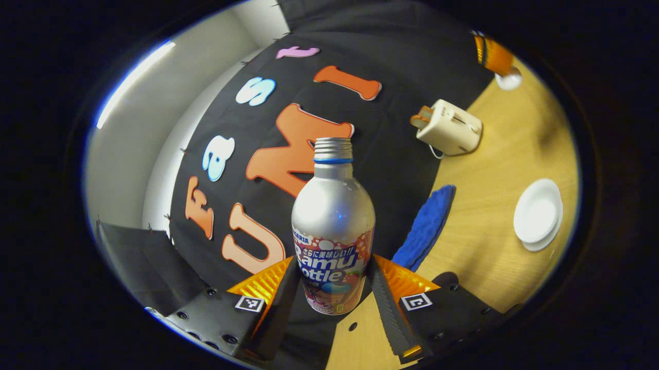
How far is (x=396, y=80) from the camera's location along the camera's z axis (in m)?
0.485

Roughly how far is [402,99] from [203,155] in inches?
41.40

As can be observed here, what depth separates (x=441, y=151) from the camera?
1.679 ft

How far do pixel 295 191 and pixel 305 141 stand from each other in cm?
20.6

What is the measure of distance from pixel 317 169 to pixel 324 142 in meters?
0.020

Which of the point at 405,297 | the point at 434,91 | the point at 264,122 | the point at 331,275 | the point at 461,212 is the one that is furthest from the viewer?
the point at 264,122

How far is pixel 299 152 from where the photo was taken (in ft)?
1.818

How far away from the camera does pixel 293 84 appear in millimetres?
627

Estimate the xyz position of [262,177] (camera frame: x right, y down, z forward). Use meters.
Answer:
(-0.247, -0.042, 0.576)

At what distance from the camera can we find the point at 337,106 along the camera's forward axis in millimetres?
586

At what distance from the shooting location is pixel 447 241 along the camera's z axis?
11.91 inches

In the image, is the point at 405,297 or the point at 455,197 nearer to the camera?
the point at 405,297

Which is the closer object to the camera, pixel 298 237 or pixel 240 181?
pixel 298 237

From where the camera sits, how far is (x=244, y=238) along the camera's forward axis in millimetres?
581

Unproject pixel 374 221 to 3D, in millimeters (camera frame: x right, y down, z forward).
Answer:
(31, 27, 109)

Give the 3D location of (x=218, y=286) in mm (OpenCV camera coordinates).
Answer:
(-593, 603, 570)

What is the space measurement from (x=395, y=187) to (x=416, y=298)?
51.6 cm

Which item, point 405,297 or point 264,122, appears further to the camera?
point 264,122

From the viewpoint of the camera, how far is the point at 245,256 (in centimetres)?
56.6

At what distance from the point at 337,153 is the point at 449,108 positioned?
0.470 meters

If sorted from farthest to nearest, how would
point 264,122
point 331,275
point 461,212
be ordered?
point 264,122 → point 461,212 → point 331,275

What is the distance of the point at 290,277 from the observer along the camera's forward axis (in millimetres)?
102

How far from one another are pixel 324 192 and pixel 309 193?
0.011 meters
